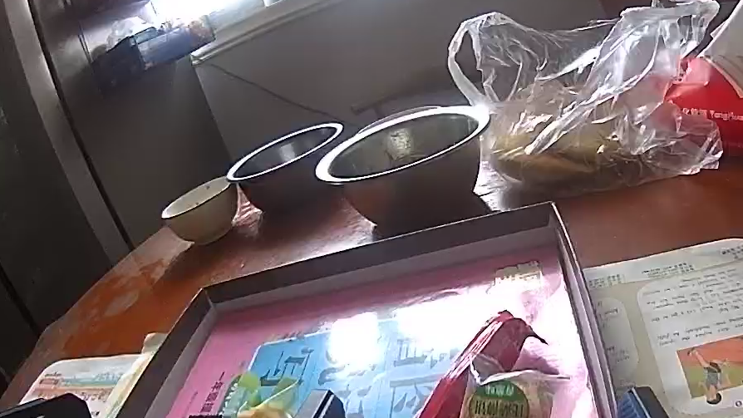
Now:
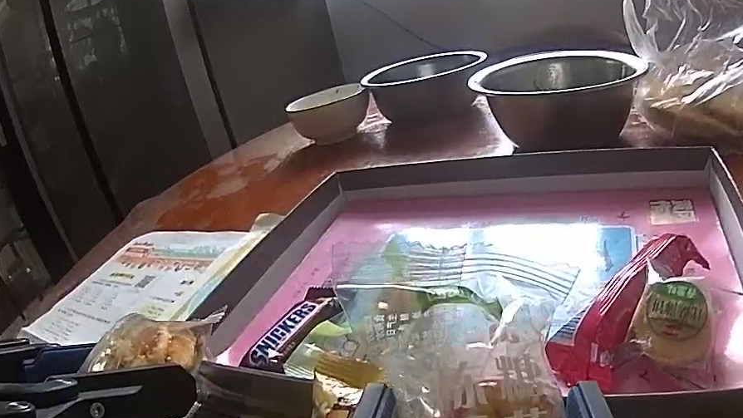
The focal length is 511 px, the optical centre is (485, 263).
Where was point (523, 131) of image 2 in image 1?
[376, 210]
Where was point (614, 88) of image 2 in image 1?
[457, 151]
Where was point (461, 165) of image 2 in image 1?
[318, 262]
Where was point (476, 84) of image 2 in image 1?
[324, 171]
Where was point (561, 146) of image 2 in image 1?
[408, 226]
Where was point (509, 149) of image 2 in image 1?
[367, 229]
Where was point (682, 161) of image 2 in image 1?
[526, 221]
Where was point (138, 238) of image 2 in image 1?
[48, 369]
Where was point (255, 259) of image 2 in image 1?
[142, 390]
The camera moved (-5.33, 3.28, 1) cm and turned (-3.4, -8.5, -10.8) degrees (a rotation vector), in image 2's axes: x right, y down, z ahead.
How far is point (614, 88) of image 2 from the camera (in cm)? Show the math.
Match in image 1: (457, 151)
Lens distortion: too large to triangulate
Depth ≈ 40.0 cm
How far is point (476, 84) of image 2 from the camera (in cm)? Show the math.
Match in image 1: (324, 171)
Lens distortion: too large to triangulate
Depth ≈ 46.8 cm
